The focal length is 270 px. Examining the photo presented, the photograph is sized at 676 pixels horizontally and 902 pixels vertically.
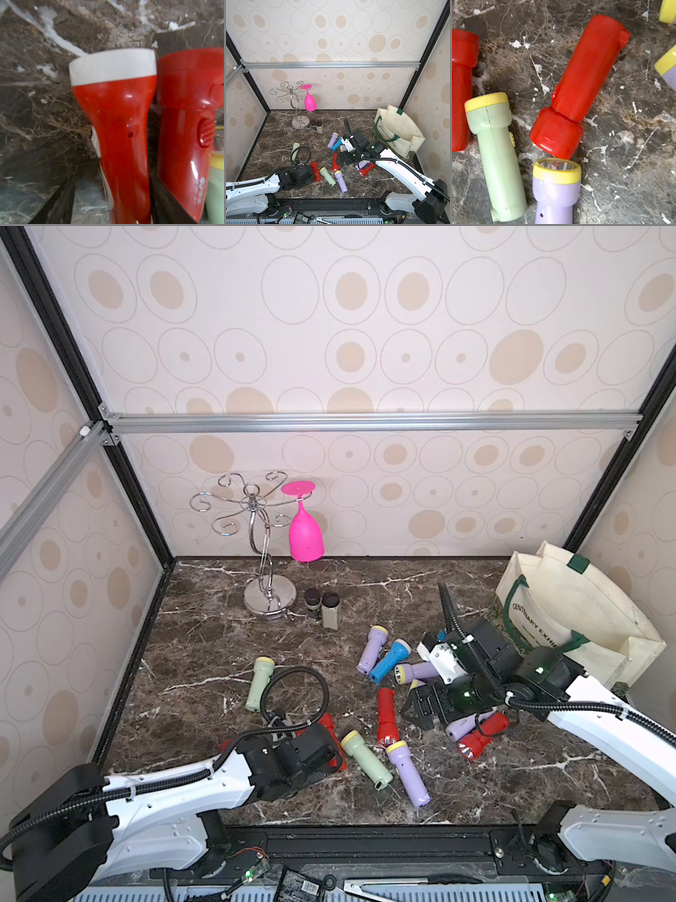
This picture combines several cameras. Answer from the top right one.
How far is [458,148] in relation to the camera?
0.894ft

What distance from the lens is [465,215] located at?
306 millimetres

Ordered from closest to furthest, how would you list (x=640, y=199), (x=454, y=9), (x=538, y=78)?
1. (x=640, y=199)
2. (x=538, y=78)
3. (x=454, y=9)

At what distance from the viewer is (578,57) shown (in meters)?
0.24

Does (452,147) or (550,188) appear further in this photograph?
(452,147)

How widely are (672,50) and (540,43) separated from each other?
0.421 feet

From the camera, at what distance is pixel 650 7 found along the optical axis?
0.26m

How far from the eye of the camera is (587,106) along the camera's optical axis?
239 millimetres

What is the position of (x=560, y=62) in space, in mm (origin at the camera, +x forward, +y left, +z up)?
(276, 5, 47)

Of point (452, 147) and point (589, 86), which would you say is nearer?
point (589, 86)

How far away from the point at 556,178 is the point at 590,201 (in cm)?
5.8

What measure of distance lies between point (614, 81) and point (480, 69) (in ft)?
0.49

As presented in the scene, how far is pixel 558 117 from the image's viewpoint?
9.24 inches

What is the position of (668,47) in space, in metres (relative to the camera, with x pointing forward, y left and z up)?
(0.251, -0.089, 0.052)

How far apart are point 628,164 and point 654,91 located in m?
0.07

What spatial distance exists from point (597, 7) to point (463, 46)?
0.447ft

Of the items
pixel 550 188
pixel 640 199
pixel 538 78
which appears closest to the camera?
pixel 550 188

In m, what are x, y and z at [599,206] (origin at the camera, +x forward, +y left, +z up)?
(0.266, -0.033, -0.087)

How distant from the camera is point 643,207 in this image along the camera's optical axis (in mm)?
256

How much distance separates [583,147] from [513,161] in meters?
0.07

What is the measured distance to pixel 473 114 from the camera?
0.25m

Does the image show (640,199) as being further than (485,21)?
No

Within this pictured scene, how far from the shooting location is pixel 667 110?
0.25m
